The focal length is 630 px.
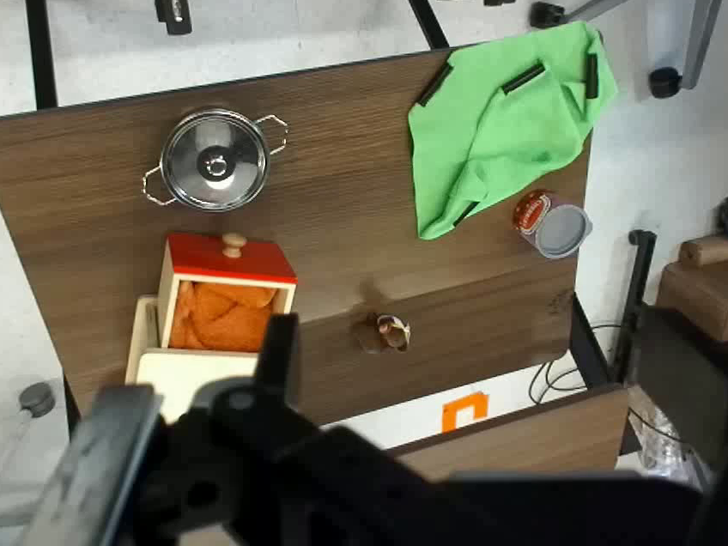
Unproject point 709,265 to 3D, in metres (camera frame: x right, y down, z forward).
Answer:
(1.004, -0.021, 1.827)

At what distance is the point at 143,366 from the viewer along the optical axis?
0.555 meters

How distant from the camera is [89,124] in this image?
0.566m

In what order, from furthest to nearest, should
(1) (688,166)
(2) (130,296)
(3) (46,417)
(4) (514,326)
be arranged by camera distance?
(1) (688,166) → (3) (46,417) → (4) (514,326) → (2) (130,296)

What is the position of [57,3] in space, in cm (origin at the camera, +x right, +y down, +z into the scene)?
(-54.7, -48.2, 112.5)

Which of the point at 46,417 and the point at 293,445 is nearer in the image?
the point at 293,445

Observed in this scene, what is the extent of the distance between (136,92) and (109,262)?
2.339 feet

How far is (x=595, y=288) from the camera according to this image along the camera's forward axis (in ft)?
6.046

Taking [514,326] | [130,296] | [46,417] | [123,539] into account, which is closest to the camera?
[123,539]

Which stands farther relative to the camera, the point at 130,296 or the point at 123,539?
the point at 130,296

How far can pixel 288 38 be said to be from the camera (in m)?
1.267

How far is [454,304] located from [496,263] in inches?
2.85

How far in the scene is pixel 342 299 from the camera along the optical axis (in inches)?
29.02

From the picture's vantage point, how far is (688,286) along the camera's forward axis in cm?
179.3

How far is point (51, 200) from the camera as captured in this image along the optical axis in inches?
23.11

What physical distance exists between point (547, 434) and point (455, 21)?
91.2 cm

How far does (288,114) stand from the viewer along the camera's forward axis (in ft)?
2.019

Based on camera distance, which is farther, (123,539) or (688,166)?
(688,166)

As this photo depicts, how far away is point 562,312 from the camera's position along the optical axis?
2.801 feet

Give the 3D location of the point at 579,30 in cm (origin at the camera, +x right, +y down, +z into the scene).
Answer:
(23.0, -25.8, 66.7)

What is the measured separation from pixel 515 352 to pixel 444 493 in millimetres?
806

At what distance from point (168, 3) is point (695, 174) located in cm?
165.4

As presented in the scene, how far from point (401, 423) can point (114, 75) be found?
3.822ft
